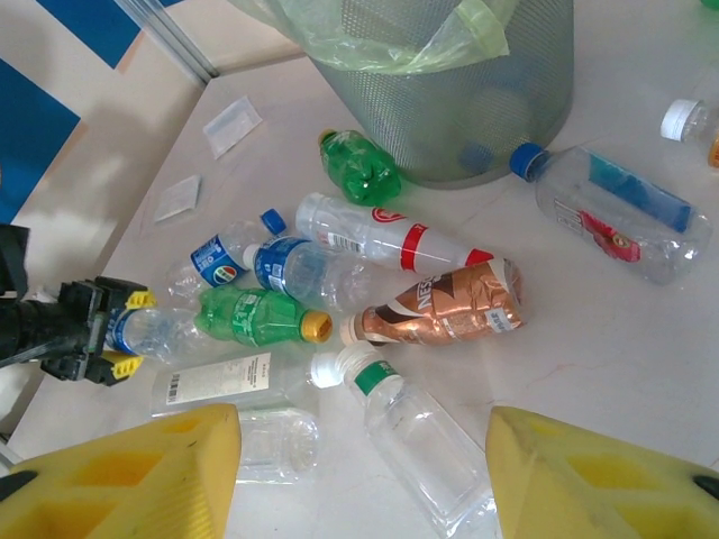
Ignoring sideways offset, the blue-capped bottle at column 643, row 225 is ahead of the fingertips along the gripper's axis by twenty-two centimetres.
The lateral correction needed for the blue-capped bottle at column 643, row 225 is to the right.
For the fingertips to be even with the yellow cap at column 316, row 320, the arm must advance twenty-eight centimetres.
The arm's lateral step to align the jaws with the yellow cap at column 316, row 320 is four centimetres left.
